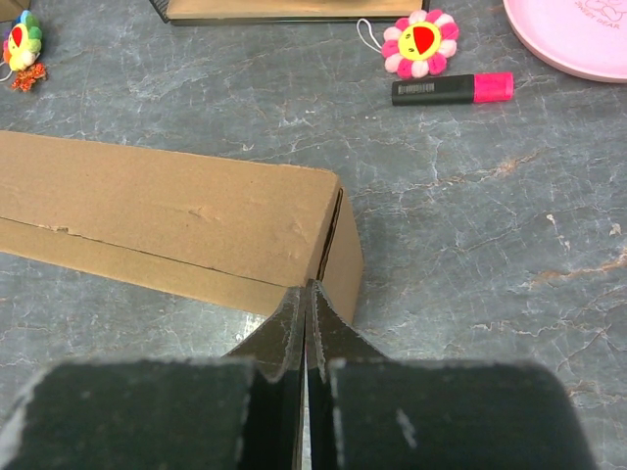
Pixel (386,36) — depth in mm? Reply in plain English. It's roughly 376 millimeters from the lens.
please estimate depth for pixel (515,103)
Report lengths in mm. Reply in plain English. It's roughly 346 millimeters from the lens.
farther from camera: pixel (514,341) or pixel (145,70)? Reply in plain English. Pixel (145,70) sits farther back.
